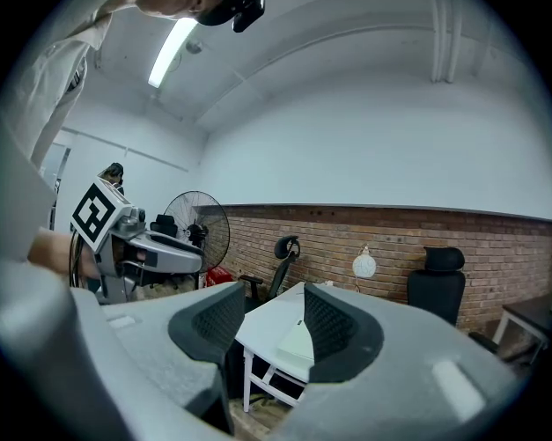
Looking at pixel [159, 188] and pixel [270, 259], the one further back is pixel [159, 188].
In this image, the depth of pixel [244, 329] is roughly 0.5 m.
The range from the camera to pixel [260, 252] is 1.4 m.
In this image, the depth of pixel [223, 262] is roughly 1.8 m.
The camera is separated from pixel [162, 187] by 2.0 m.
